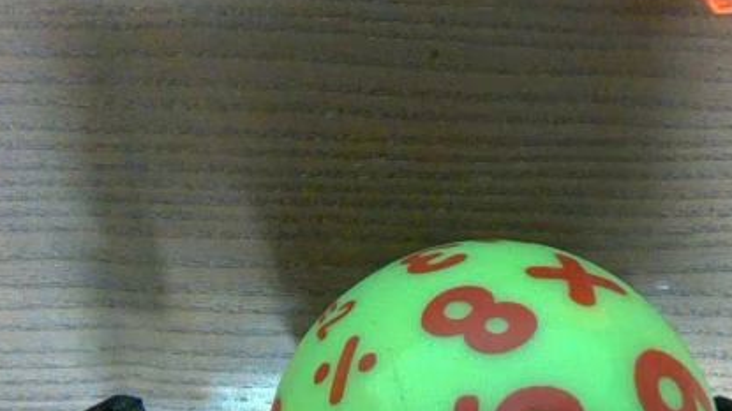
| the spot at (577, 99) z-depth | 4.3 inches |
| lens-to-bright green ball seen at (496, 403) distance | 2.5 inches |
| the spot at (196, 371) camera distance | 4.8 inches |
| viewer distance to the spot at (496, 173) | 4.4 inches |
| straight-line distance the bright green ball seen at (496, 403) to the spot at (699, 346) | 3.0 inches |
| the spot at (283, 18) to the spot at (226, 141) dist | 1.0 inches |
